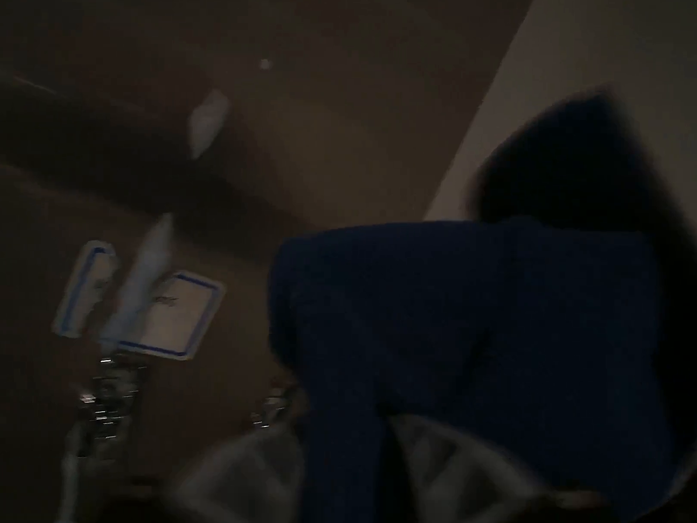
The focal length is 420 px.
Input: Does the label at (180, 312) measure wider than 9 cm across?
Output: no
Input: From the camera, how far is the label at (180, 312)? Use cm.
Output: The camera is 25.8 cm from the label at (180, 312).
